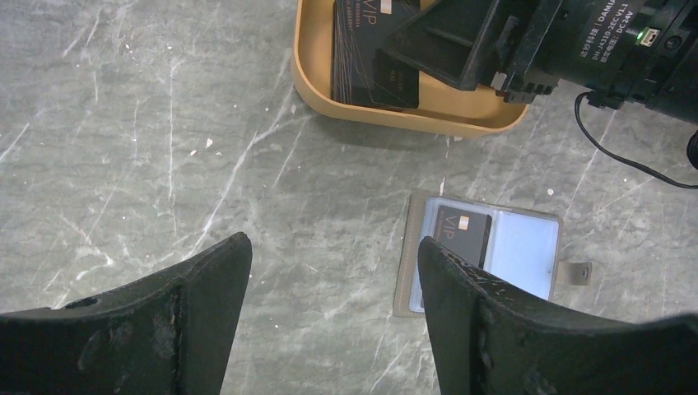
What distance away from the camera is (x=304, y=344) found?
0.909ft

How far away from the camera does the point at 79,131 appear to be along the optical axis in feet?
0.772

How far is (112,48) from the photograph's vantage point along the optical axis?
0.241m

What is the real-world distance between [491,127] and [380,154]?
9.2cm

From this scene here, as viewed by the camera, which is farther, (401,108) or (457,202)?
(457,202)

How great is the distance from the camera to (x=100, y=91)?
23.9 centimetres

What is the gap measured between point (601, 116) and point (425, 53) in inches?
9.73

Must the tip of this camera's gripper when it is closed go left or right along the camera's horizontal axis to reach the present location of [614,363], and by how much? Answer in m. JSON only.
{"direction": "right", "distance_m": 0.040}

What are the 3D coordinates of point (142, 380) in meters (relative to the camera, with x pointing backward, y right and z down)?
(-0.072, -0.042, 0.037)

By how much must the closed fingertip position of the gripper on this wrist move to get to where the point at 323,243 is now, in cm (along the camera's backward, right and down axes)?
(-13.1, -1.4, 1.7)

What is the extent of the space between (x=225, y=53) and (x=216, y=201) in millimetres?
109

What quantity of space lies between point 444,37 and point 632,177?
0.972 ft

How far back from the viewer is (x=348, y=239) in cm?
28.6

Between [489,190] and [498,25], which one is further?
[489,190]

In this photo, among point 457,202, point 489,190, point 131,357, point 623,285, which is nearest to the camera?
point 131,357

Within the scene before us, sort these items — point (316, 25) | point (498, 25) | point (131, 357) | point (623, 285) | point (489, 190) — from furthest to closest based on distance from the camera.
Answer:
point (623, 285) > point (489, 190) > point (316, 25) > point (498, 25) > point (131, 357)

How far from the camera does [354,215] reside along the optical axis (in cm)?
28.7

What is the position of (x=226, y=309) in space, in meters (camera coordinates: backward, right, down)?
(-0.120, -0.041, 0.037)

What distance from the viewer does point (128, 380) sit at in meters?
0.068

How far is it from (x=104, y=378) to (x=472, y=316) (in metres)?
0.076

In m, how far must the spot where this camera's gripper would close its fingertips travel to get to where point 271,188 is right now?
0.134

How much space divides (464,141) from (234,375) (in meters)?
0.267

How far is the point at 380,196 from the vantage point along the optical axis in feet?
0.962

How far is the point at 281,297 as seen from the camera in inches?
10.70

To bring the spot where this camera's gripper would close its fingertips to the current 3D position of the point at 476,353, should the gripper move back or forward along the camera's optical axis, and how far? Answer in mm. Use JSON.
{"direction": "back", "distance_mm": 68}

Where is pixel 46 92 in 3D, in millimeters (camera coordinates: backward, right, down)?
(-230, -198, -70)

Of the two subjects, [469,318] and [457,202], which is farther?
[457,202]
